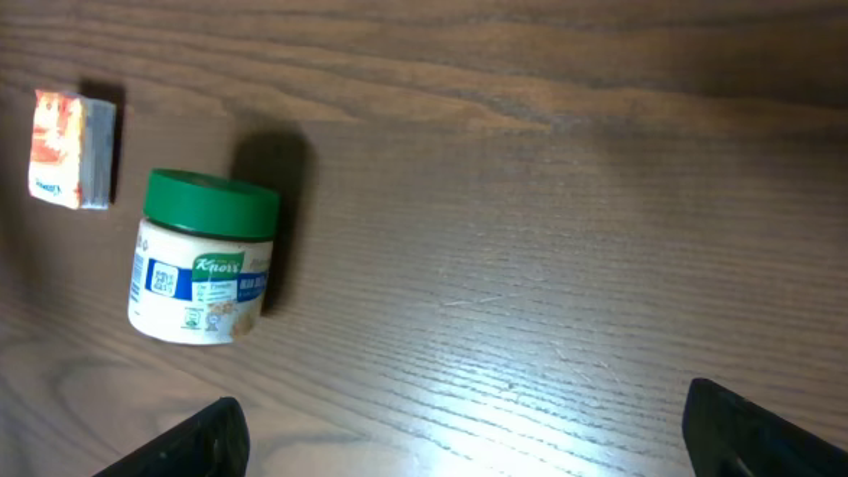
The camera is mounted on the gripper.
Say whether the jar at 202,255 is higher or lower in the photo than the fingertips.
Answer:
Higher.
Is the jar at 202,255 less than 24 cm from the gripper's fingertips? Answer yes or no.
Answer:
Yes.
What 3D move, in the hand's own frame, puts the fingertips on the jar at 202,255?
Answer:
Left 12.5 cm, then down 2.3 cm, then forward 13.7 cm.
